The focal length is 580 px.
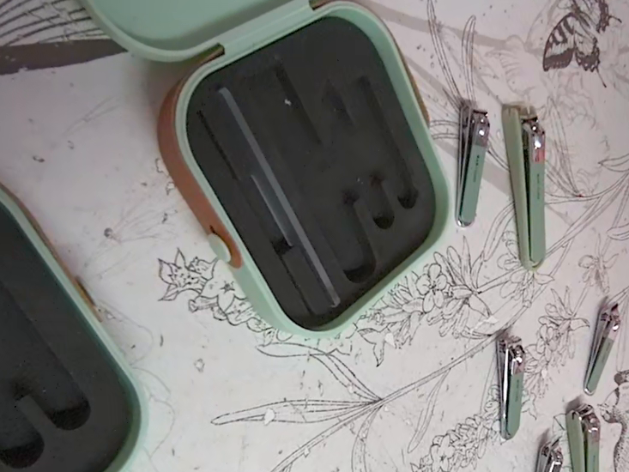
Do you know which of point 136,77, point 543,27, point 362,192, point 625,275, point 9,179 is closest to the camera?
point 9,179

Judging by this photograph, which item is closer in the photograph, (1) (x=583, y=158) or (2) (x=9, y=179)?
(2) (x=9, y=179)

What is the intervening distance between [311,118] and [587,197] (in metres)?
0.210

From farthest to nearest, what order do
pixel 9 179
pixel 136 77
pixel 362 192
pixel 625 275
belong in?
pixel 625 275 > pixel 362 192 > pixel 136 77 > pixel 9 179

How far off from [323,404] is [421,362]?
59 millimetres

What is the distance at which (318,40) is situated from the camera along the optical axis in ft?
0.824

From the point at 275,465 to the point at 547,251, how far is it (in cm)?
20.3

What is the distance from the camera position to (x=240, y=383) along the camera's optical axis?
241 mm

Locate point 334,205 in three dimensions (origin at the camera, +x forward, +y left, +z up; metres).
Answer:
(0.255, -0.010, 0.011)

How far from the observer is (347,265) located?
257 mm

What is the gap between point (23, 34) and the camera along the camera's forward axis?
0.214 metres

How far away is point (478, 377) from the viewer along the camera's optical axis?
30.7cm

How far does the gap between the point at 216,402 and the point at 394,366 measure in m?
0.089

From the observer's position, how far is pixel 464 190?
300 millimetres

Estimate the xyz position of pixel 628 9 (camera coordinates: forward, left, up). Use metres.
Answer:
(0.386, -0.216, 0.145)

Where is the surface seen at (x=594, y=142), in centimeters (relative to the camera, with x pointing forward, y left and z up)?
(36.4, -18.4, 5.8)

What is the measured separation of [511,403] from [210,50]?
22.5 centimetres

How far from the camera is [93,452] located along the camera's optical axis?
0.202m

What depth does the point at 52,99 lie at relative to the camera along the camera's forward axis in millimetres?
216

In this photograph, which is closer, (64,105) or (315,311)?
(64,105)

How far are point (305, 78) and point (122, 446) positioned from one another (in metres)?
0.147

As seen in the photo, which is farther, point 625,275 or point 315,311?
point 625,275

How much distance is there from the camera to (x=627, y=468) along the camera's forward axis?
0.379m
